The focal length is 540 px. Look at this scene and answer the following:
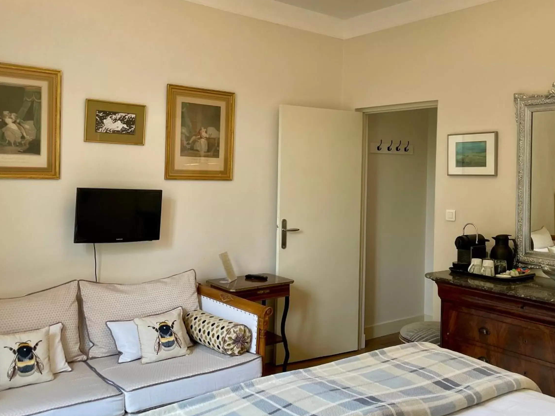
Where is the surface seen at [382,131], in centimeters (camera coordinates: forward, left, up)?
(515, -103, 74)

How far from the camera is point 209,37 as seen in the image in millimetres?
3979

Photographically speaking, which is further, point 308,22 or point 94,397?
point 308,22

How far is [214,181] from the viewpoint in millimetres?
4075

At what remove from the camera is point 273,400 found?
1.82 meters

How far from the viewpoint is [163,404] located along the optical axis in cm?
288

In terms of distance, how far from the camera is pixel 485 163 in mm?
3671

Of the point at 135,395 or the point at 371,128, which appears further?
the point at 371,128

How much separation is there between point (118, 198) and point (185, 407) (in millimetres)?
1977

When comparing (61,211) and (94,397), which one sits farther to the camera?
(61,211)

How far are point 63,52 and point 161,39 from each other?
673 mm

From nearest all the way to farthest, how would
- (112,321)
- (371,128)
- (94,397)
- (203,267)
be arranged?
(94,397)
(112,321)
(203,267)
(371,128)

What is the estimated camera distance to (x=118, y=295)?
339 cm

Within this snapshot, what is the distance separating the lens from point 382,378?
2027mm

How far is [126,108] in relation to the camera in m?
3.63

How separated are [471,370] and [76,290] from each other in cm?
232

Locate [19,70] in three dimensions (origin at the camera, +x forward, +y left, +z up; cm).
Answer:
(323, 152, 81)

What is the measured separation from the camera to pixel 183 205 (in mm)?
3934

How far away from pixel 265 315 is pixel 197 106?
1.65 metres

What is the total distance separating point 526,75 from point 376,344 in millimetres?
2788

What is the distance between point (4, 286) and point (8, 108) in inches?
41.2

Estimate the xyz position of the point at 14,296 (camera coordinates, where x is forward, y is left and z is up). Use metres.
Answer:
(3.30, 1.55, -0.52)

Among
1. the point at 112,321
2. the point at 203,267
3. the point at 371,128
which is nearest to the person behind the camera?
the point at 112,321
